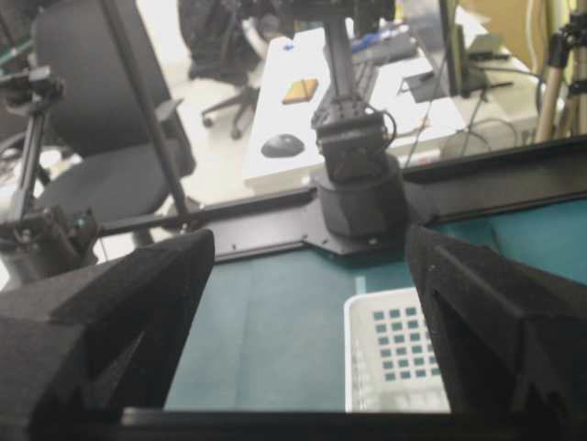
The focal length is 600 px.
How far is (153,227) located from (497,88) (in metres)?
0.792

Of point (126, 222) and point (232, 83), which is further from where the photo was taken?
point (232, 83)

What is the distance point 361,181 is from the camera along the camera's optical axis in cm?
81.6

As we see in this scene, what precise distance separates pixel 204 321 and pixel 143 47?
132.2 cm

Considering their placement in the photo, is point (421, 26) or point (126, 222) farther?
point (421, 26)

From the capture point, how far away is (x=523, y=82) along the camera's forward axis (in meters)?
1.288

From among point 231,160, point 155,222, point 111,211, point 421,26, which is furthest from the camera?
point 231,160

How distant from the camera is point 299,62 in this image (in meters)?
1.825

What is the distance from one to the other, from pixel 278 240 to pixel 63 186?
4.231ft

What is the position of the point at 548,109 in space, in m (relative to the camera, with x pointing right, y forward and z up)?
(0.464, 1.068, 0.214)

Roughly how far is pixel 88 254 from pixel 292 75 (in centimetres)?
95.7

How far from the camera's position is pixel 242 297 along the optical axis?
0.803m

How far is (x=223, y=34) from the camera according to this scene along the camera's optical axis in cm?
298.9

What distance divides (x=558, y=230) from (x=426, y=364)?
1.020 ft

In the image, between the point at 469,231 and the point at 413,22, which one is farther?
the point at 413,22

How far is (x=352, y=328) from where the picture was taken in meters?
0.545

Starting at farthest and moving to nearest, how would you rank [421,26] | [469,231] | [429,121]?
[421,26], [429,121], [469,231]

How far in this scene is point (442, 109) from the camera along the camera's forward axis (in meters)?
1.270

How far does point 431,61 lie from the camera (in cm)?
141.5

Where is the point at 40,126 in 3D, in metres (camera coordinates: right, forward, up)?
(-0.420, 1.004, 0.173)

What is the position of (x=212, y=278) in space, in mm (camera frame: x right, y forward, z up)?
(-112, 858, -72)

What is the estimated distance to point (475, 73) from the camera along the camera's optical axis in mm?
1362

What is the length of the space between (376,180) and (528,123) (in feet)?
1.670
